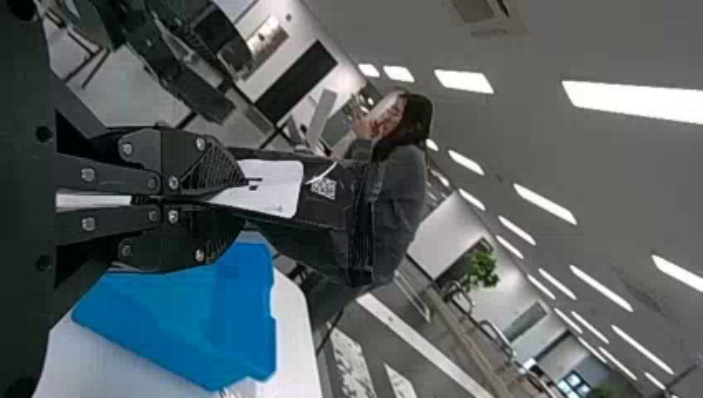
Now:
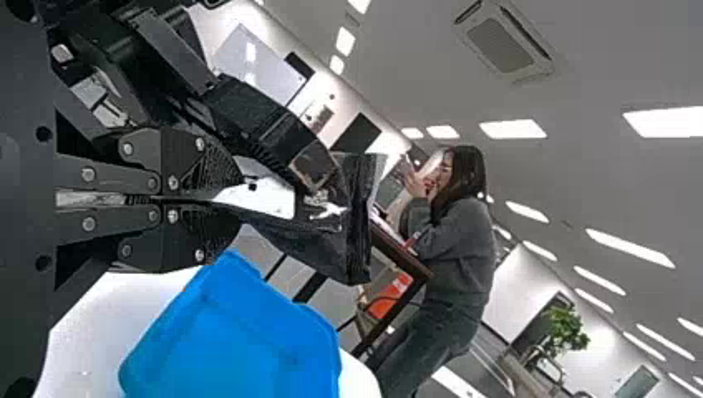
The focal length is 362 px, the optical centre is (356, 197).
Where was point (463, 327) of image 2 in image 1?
[388, 260]
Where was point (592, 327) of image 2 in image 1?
[504, 269]
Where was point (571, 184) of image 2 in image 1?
[508, 141]
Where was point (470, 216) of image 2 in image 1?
[407, 162]
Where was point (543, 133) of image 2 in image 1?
[490, 89]
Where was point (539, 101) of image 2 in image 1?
[493, 57]
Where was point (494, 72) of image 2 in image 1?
[456, 19]
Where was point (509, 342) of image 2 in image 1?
[433, 278]
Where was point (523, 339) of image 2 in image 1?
[445, 276]
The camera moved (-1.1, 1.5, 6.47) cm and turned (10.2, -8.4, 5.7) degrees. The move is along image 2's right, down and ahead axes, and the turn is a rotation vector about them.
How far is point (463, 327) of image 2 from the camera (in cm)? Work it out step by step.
Match in image 1: (388, 260)
Lens distortion: small
With the camera's turn undone = (388, 260) rotated by (-10.2, 8.4, -5.7) degrees = (456, 325)
Parallax in x = 456 - 463 = -7 px, too small to triangulate
Estimated depth ≈ 139.7 cm
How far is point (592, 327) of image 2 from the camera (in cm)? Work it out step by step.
Match in image 1: (504, 269)
Lens distortion: small
With the camera's turn undone = (504, 269) rotated by (-10.2, 8.4, -5.7) degrees = (591, 328)
Parallax in x = 591 - 592 = -1 px, too small to triangulate
Estimated depth ≈ 662.5 cm
